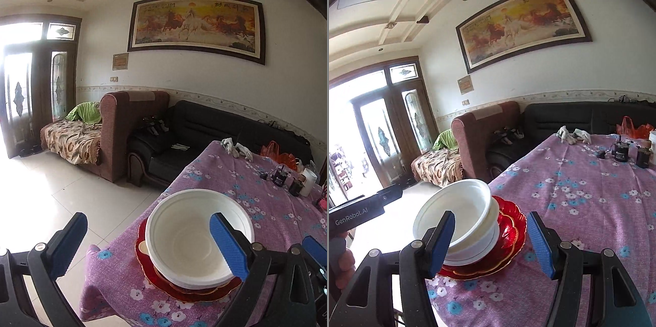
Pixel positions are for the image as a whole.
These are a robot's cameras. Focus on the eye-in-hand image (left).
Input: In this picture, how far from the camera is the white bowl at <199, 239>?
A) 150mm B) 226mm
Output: B
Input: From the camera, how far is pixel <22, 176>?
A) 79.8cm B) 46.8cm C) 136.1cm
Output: C
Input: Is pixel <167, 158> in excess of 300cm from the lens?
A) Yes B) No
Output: B
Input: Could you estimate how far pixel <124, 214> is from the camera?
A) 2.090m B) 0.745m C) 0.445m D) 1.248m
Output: D
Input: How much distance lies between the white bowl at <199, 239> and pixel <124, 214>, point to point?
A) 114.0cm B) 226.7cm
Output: A
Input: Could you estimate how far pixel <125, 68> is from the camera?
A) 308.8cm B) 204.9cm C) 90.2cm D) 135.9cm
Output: B
